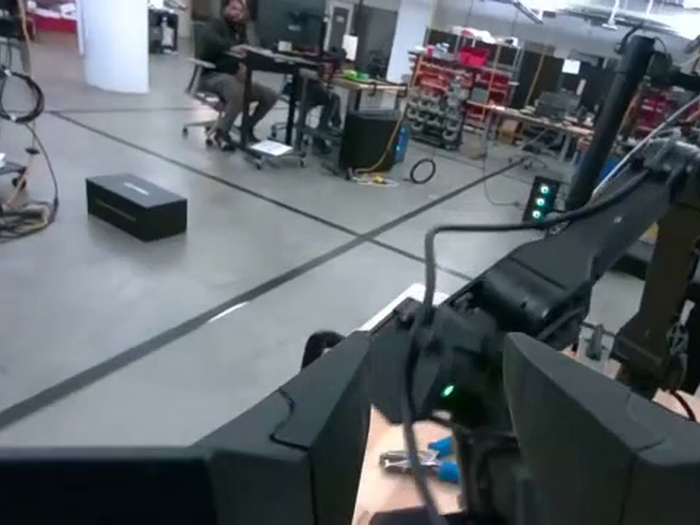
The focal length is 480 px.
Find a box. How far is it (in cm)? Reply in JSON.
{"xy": [143, 209], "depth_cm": 263.8}
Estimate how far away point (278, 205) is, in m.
3.600
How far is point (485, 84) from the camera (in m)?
5.188
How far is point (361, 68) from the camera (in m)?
4.808
